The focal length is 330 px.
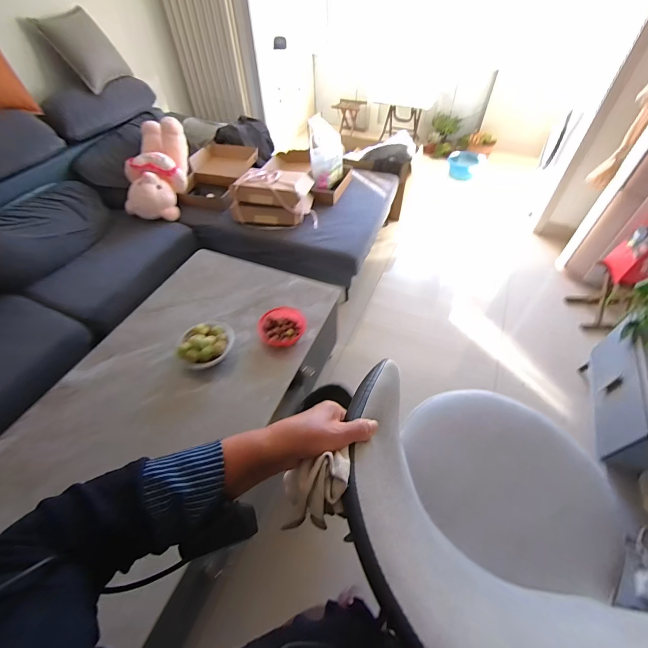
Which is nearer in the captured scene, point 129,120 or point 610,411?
point 610,411

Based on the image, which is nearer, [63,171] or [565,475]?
[565,475]

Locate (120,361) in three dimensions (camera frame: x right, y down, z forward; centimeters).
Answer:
(-72.9, 13.3, 116.5)

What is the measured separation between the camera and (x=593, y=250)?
1.921 m

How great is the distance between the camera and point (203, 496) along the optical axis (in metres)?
0.309

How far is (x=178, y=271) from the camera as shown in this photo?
144.5 centimetres

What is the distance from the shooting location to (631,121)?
1.675 metres

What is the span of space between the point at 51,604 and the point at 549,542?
711 mm

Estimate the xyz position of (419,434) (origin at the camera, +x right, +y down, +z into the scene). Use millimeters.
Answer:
(215, 248, 729)

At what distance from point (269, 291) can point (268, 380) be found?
440mm

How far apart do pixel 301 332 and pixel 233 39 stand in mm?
2254

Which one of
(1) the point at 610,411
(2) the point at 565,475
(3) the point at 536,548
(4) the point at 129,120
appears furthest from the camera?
(4) the point at 129,120

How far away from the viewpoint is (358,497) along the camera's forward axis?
12.55 inches

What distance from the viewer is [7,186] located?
155.9 cm

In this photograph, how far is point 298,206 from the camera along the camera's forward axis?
1.786 m

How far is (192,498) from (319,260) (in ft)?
5.418

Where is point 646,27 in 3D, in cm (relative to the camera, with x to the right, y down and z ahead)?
(155.9, -143.3, 157.3)

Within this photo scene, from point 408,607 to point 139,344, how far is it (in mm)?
1305

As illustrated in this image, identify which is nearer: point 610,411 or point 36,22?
point 610,411

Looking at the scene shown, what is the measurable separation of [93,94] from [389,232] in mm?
1975

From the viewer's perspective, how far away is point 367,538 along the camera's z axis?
0.960 ft

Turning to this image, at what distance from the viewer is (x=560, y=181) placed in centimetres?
218.6

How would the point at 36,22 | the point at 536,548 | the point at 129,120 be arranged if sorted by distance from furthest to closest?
1. the point at 129,120
2. the point at 36,22
3. the point at 536,548
